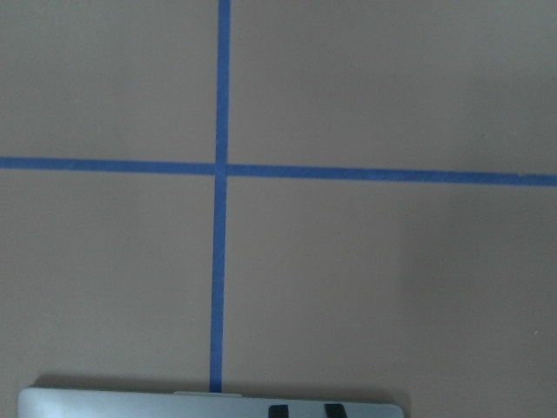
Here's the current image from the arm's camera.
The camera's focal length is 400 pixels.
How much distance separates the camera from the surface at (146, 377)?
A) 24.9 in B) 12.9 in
B)
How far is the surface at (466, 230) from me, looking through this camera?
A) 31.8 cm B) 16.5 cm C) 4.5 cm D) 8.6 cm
A)
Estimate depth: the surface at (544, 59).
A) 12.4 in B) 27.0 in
A)
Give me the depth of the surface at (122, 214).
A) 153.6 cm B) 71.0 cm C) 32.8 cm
C)
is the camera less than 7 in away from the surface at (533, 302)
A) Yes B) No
B)
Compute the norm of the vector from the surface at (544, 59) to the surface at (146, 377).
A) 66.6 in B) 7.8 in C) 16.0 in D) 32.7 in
C)
